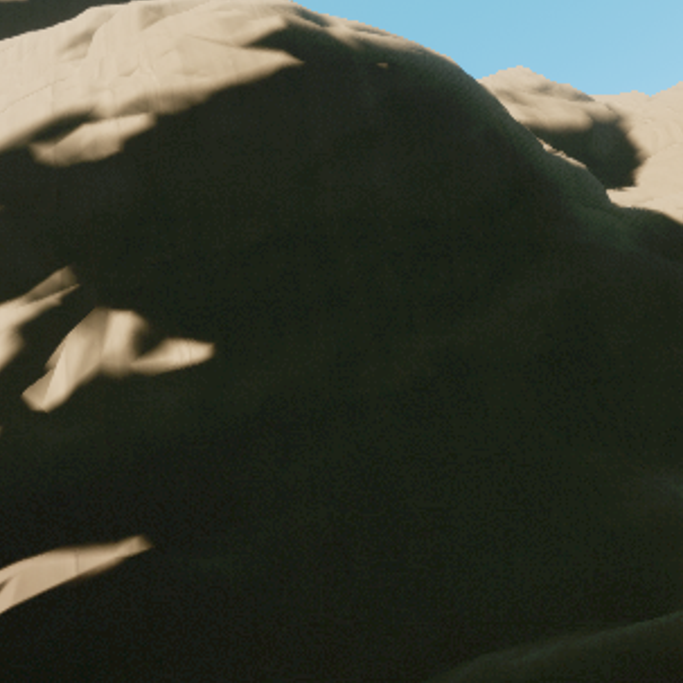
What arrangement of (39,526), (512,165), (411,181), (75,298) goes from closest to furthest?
(39,526)
(75,298)
(411,181)
(512,165)

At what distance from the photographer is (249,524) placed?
2539 cm

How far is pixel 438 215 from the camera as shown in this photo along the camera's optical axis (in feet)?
116

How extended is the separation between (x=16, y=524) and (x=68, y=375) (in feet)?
15.1

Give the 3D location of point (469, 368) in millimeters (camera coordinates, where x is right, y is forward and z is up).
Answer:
(5753, 31921, -1029)

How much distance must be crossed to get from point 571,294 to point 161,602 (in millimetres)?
23604

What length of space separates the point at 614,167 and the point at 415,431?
1937 inches

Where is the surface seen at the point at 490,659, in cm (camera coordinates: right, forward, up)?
(534, 2680, -1085)

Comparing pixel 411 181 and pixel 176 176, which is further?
pixel 411 181

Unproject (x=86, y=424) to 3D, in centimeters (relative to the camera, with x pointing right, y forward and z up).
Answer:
(-831, 2557, -253)

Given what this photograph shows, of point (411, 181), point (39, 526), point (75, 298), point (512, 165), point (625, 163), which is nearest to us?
point (39, 526)

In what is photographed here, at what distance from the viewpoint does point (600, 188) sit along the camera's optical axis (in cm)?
4459

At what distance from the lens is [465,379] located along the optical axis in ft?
102

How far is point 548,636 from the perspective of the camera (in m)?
25.4

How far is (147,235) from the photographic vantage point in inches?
1063

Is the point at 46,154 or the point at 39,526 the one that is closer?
the point at 39,526

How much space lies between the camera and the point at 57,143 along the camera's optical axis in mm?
26773

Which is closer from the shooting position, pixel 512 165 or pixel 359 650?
pixel 359 650

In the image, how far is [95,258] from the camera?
2636 centimetres

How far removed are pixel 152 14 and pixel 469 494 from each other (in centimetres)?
2620

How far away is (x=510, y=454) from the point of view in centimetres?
2982

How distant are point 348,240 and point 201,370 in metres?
9.28

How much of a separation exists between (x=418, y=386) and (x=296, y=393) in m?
5.80
